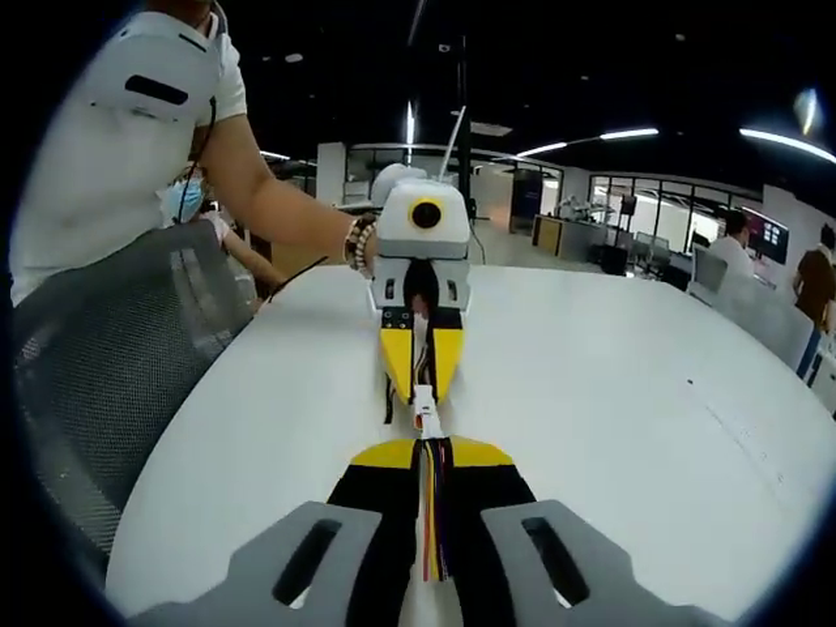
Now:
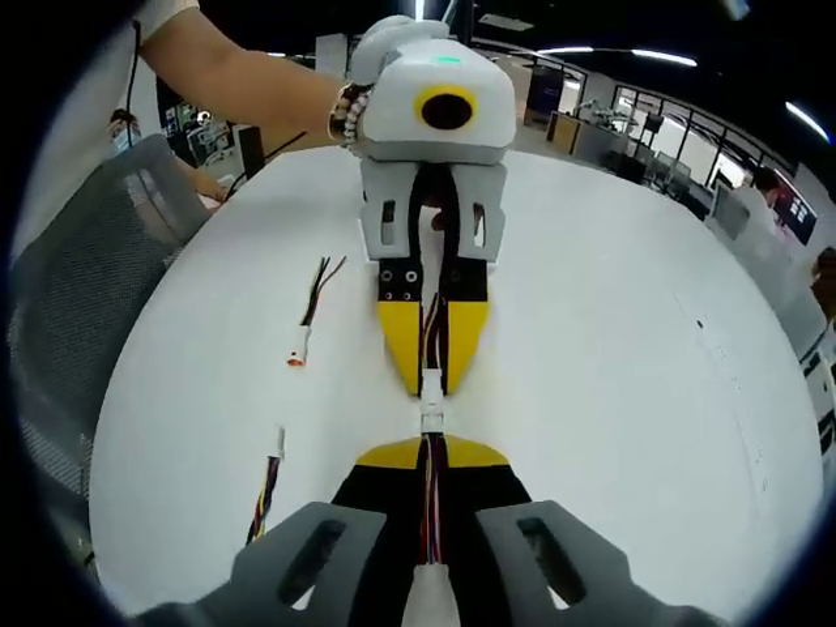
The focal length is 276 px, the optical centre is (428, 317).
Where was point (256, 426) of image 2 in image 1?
hidden
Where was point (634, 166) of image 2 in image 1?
[616, 254]
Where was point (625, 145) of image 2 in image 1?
[605, 235]
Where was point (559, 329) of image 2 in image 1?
[577, 411]
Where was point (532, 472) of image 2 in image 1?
[579, 507]
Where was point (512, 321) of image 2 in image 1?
[542, 411]
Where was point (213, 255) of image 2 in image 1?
[267, 355]
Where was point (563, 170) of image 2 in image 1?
[557, 280]
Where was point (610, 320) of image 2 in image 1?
[613, 398]
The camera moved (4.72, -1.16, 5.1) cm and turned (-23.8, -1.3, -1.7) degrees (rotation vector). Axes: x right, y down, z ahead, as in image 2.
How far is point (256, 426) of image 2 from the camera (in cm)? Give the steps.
In image 1: hidden, so can't triangulate
Depth ≈ 11.9 cm
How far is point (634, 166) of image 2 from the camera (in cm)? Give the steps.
In image 1: (616, 254)
Lens distortion: too large to triangulate
Depth ≈ 295.5 cm
